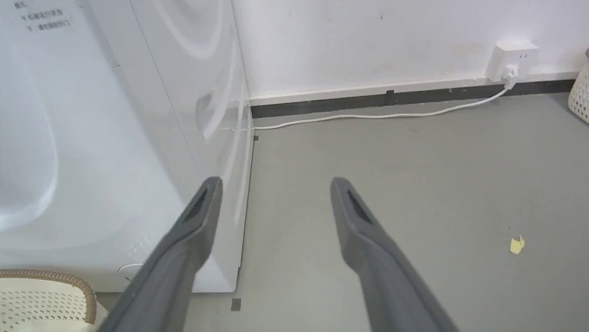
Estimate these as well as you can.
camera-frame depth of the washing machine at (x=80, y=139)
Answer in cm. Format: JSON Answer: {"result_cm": 20.8}
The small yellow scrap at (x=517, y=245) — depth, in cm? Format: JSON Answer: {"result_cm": 51.5}
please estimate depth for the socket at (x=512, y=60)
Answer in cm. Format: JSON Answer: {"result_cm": 72.9}
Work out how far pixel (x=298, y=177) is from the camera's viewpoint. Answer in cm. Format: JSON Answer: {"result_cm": 66.8}
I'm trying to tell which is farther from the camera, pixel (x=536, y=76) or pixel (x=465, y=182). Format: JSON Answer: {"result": "pixel (x=536, y=76)"}
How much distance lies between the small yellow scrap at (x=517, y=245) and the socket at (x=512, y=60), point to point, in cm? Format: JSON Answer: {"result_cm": 48.8}
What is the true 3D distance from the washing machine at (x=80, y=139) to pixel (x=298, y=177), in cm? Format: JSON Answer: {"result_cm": 49.8}
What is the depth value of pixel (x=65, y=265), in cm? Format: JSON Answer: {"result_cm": 37.0}
